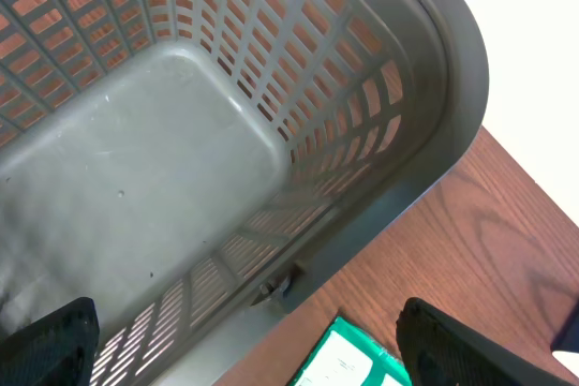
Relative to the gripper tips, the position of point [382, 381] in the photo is lower.
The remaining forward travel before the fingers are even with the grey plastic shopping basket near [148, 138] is 0.331 m.
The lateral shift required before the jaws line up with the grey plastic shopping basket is 0.117 m to the left.
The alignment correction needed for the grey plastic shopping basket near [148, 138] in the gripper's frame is 0.117 m to the left and 0.052 m down.
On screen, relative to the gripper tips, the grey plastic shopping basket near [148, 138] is higher.
